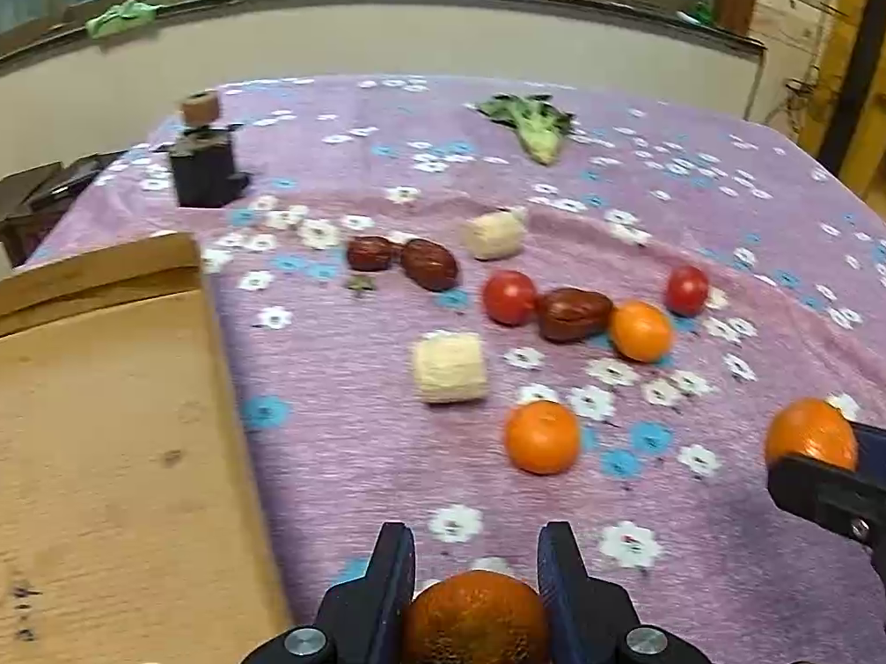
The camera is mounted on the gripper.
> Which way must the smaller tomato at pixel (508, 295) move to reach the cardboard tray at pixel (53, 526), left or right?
Left.
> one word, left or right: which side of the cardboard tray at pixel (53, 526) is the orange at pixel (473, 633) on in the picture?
Right.
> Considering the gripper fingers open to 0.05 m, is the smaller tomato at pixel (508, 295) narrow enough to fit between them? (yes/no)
Yes.
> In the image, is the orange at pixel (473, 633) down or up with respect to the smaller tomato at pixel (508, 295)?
Down.
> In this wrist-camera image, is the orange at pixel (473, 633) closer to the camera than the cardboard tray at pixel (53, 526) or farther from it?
Closer.
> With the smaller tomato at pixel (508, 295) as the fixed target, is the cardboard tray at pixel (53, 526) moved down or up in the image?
Up.
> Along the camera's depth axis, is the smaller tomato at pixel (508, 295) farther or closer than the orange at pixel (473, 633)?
Farther.
